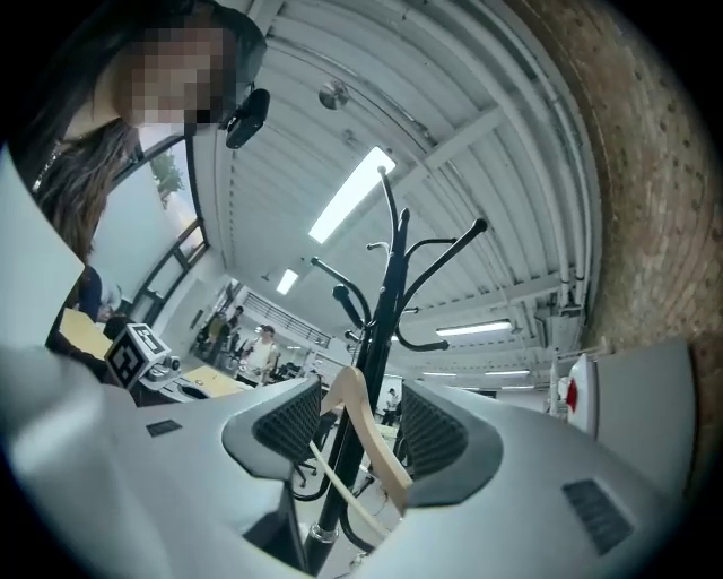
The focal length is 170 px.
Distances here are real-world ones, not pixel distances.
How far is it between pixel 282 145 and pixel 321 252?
5.082ft

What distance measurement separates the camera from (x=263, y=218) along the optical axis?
2337mm

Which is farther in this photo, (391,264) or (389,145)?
(389,145)

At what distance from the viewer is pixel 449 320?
283.6 cm

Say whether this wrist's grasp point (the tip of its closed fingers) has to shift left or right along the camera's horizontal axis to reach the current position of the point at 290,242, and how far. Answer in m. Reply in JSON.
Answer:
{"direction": "left", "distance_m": 1.156}

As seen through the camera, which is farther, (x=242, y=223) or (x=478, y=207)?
(x=242, y=223)

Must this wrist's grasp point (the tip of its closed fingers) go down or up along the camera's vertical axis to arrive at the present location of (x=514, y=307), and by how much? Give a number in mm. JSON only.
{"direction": "down", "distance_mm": 185}

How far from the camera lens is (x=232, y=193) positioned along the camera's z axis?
2.05 m

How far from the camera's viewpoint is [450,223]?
1.57 meters

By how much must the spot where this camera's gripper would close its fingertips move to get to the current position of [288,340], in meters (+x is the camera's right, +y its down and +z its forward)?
(-1.783, 1.164, 3.839)

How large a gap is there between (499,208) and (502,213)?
0.06 meters

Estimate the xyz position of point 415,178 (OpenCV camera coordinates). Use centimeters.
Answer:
(42.8, -89.7, 116.1)

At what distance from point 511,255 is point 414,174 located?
4.841ft

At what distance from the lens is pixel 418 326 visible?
3352 millimetres

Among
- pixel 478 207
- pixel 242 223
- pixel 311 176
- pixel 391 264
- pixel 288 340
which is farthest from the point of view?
pixel 288 340

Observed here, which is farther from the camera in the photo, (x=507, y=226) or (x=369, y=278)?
(x=369, y=278)

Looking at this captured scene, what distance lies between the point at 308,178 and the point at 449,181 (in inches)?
56.02

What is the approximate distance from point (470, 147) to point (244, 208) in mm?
3028

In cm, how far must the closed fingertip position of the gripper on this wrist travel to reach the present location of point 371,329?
18.5

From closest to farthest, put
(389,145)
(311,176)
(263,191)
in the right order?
(389,145)
(311,176)
(263,191)

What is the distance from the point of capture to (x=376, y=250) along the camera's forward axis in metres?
2.22

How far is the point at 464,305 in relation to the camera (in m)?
2.43

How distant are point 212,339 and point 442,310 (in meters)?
5.50

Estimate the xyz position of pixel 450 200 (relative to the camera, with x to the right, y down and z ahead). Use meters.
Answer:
(0.825, -0.843, 1.356)

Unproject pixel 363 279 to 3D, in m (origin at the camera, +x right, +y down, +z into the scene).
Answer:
(0.039, -0.203, 2.864)

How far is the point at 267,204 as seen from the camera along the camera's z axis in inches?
82.01

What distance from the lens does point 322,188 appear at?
169.3cm
